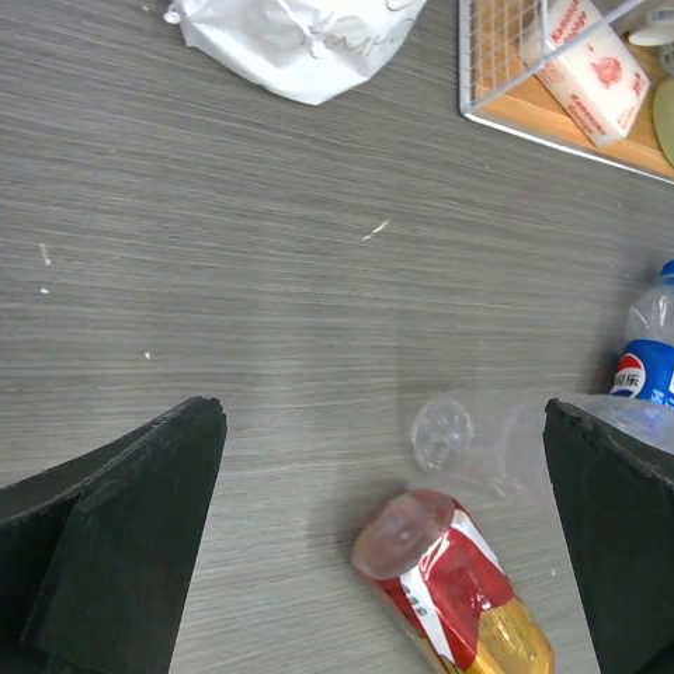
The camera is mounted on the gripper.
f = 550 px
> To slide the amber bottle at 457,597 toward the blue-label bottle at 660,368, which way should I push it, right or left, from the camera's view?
Right.
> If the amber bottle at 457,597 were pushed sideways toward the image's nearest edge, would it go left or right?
Right.
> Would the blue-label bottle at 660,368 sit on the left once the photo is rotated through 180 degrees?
Yes.
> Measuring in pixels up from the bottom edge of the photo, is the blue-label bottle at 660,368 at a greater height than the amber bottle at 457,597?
Yes.
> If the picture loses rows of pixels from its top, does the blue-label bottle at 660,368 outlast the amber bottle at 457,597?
No.
